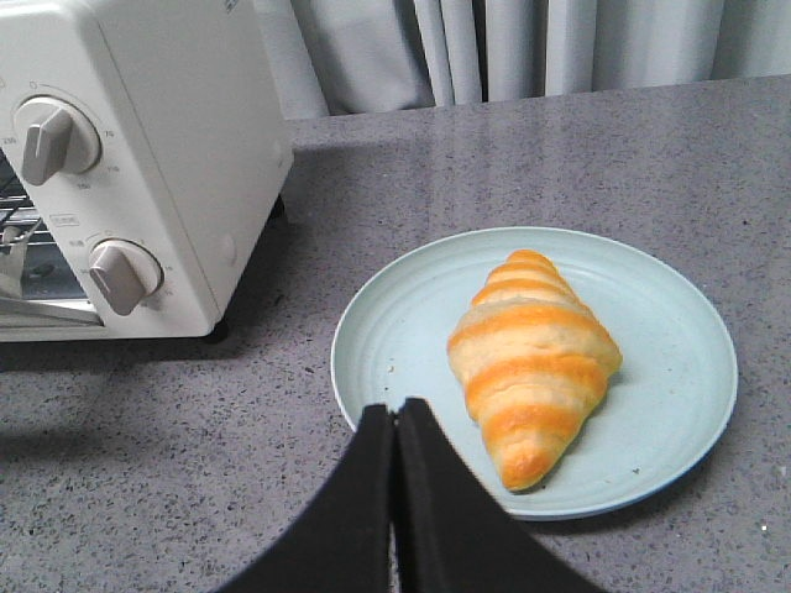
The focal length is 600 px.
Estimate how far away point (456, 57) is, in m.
0.591
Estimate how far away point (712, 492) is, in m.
0.262
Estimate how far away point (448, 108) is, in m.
0.612
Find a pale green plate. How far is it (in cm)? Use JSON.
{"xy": [665, 410], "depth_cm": 29.3}
